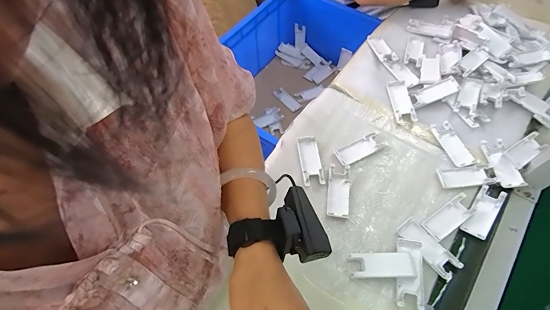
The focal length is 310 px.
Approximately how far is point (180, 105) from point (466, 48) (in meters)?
0.733

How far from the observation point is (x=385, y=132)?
639mm

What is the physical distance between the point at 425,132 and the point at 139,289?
0.592 metres

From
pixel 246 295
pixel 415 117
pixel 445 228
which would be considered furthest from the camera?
pixel 415 117

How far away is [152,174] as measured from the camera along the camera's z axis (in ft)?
0.773

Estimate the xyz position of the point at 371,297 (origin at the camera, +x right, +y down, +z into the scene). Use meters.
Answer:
(0.152, 0.224, 0.488)

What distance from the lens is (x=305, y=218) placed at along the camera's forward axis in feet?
0.983

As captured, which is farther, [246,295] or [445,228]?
[445,228]

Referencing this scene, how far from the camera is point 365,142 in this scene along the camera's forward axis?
0.629 meters

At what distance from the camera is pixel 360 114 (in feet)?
2.174

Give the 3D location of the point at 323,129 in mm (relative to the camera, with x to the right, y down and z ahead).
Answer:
(102, -54, 647)

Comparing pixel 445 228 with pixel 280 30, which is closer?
pixel 445 228

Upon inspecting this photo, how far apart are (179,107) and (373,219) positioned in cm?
43.4

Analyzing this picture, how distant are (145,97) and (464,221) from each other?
55.5cm

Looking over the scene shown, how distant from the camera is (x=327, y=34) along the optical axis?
1.019 m

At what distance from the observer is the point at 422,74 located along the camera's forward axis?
0.701 m

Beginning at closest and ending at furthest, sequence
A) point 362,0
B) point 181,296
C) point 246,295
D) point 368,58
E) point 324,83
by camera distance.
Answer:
point 246,295
point 181,296
point 368,58
point 362,0
point 324,83

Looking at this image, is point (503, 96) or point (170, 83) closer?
point (170, 83)

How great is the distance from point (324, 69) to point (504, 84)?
1.811 ft

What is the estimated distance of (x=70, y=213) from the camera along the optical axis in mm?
181

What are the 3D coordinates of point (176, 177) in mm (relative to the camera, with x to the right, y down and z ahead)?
(-81, 18, 253)

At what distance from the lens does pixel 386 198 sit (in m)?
0.573

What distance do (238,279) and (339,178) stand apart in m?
0.370
